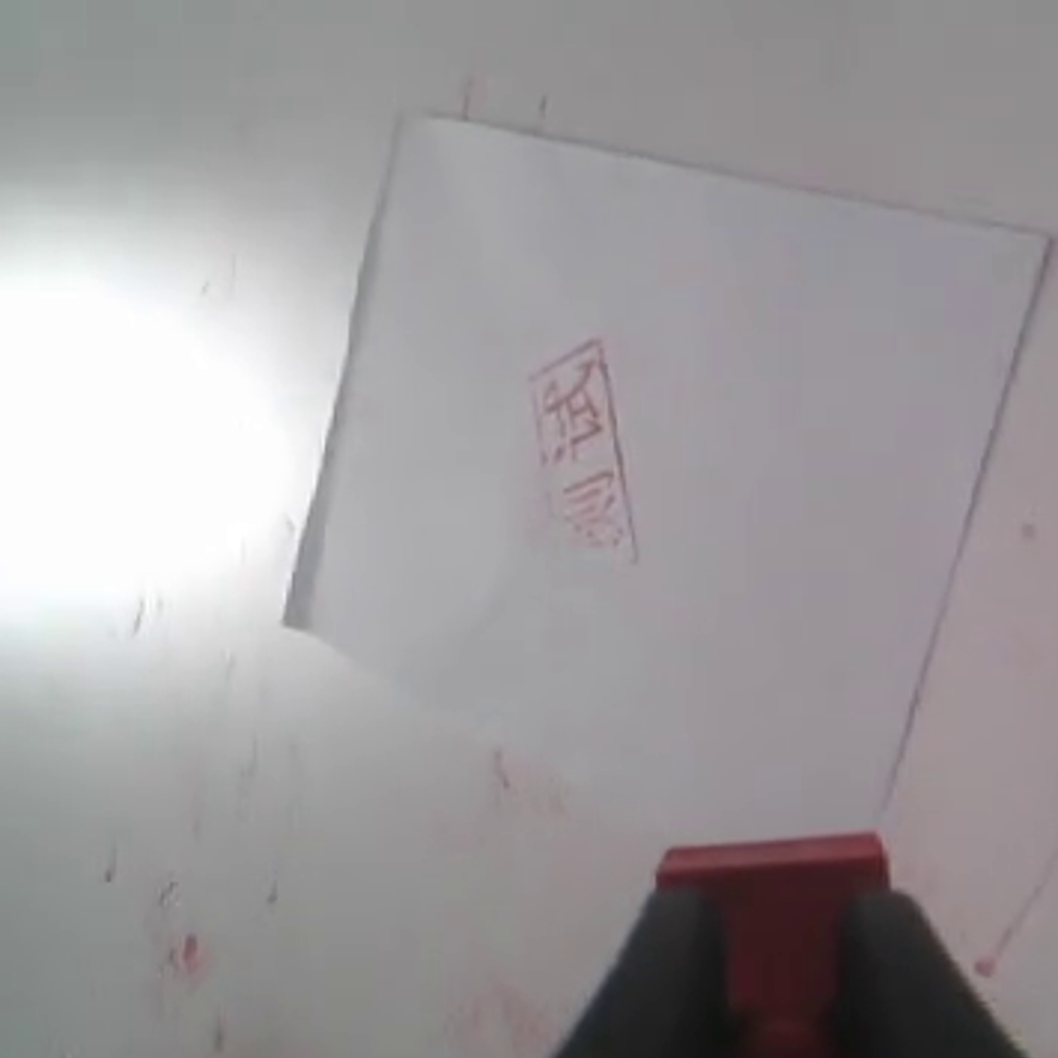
The physical length of the red stamp comes to roughly 34 mm.
The range from the camera to the red stamp is 253 mm.
